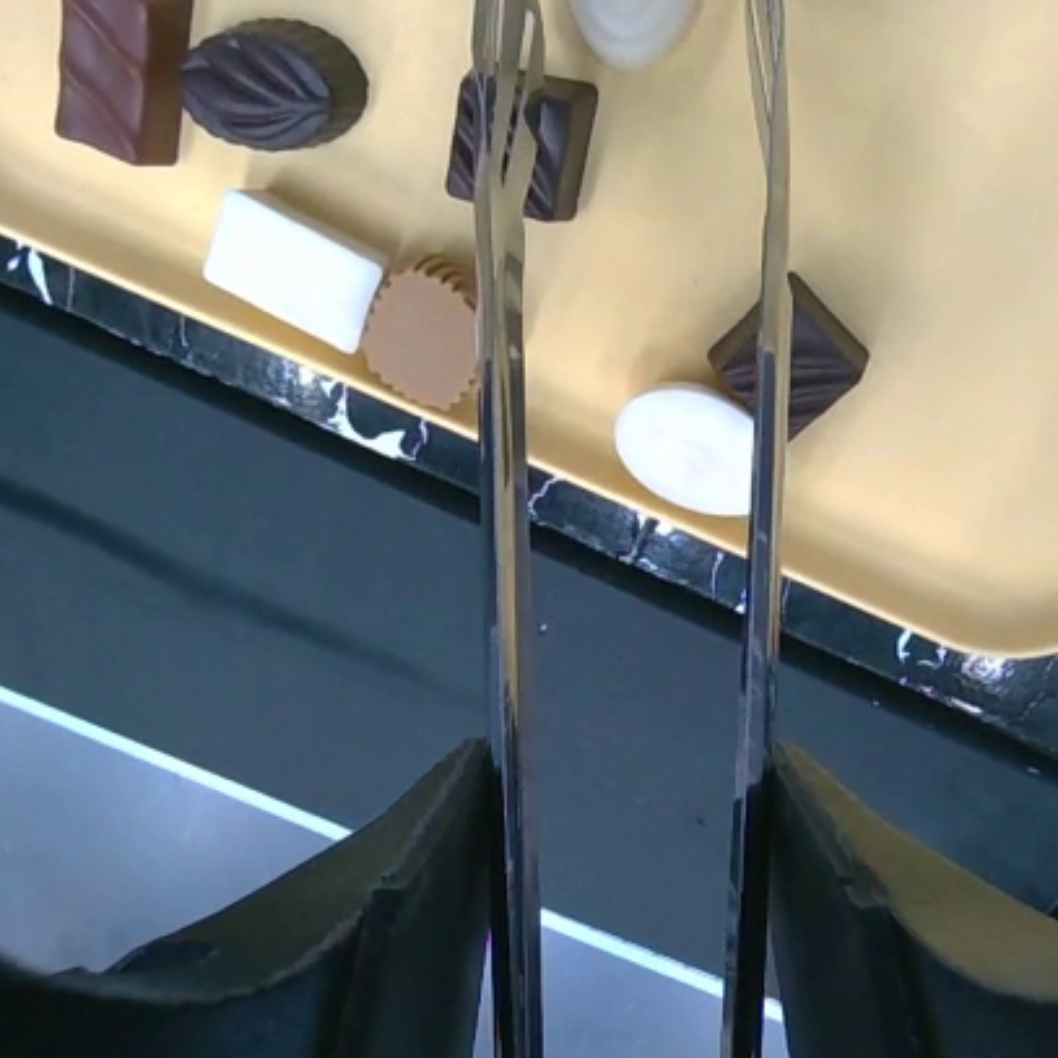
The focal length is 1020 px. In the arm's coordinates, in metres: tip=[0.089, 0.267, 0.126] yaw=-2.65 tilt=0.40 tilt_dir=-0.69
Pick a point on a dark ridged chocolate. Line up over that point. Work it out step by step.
Dark ridged chocolate: at (274, 84)
Going straight down, the gripper lands at: (699, 512)
Offset right in the image: about -0.087 m
Offset up in the image: about 0.088 m
Image right, in the arm's axes = (cos(yaw), sin(yaw)) = (cos(-2.65), sin(-2.65)) = (-0.882, -0.472)
Image up, in the arm's axes = (-sin(yaw), cos(yaw)) = (0.472, -0.882)
Move = offset right * image right + offset up * image up = -0.087 * (-0.882, -0.472) + 0.088 * (0.472, -0.882) = (0.118, -0.037) m
Goal = tip + move = (0.089, 0.267) + (0.118, -0.037) = (0.207, 0.230) m
Length of the move = sqrt(0.118^2 + (-0.037)^2) = 0.124 m
Lined up to begin with (within 0.02 m)? 0.124 >= 0.02, so no
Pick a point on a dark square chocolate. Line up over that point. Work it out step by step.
Dark square chocolate: at (827, 357)
Going straight down, the gripper lands at: (699, 512)
Offset right in the image: about 0.026 m
Offset up in the image: about 0.036 m
Image right, in the arm's axes = (cos(yaw), sin(yaw)) = (cos(-2.65), sin(-2.65)) = (-0.882, -0.472)
Image up, in the arm's axes = (-sin(yaw), cos(yaw)) = (0.472, -0.882)
Move = offset right * image right + offset up * image up = 0.026 * (-0.882, -0.472) + 0.036 * (0.472, -0.882) = (-0.006, -0.044) m
Goal = tip + move = (0.089, 0.267) + (-0.006, -0.044) = (0.083, 0.223) m
Length of the move = sqrt((-0.006)^2 + (-0.044)^2) = 0.044 m
Lined up to begin with (within 0.02 m)? 0.044 >= 0.02, so no
